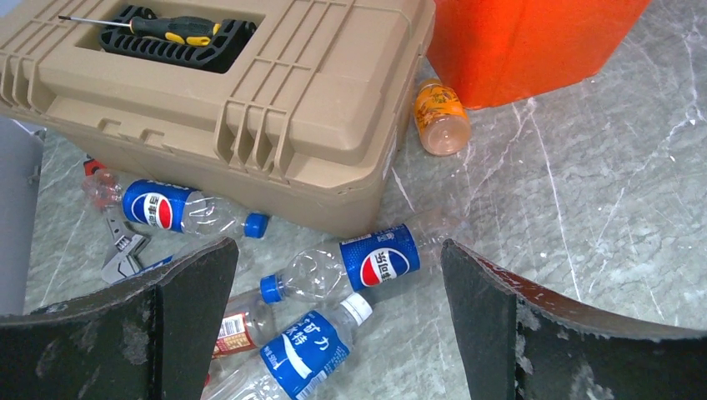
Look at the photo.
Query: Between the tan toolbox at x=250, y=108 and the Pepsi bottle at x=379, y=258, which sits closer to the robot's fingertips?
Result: the tan toolbox
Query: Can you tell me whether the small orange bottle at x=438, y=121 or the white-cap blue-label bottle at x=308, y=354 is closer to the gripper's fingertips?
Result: the white-cap blue-label bottle
